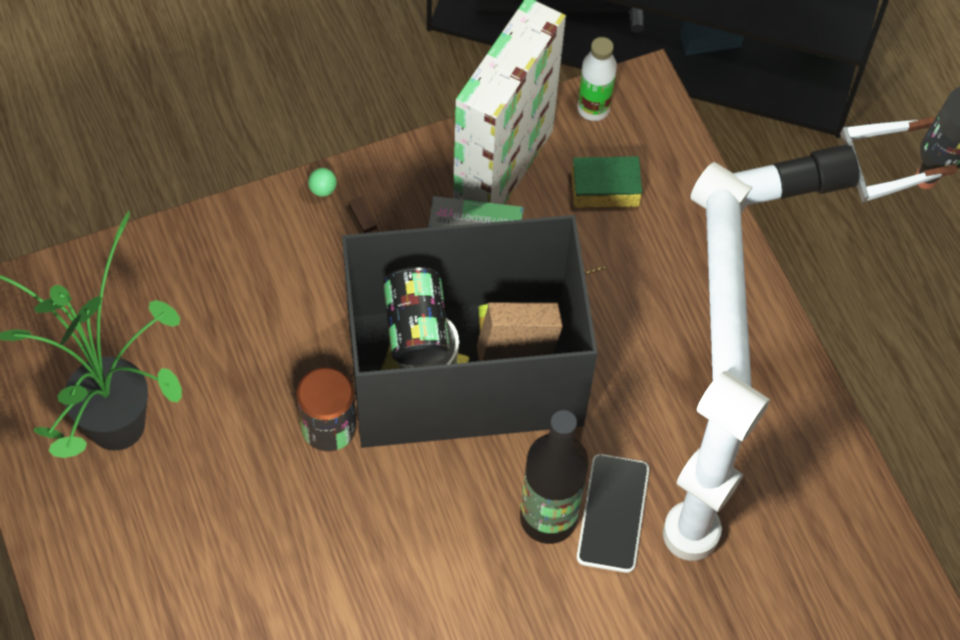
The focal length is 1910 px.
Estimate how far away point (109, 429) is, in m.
2.43
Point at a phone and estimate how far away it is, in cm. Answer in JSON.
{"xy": [613, 513], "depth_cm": 248.9}
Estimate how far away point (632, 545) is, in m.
2.47
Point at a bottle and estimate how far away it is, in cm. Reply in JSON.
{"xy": [554, 482], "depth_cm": 230.4}
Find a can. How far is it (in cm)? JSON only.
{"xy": [416, 316], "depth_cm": 240.0}
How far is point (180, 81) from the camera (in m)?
3.79
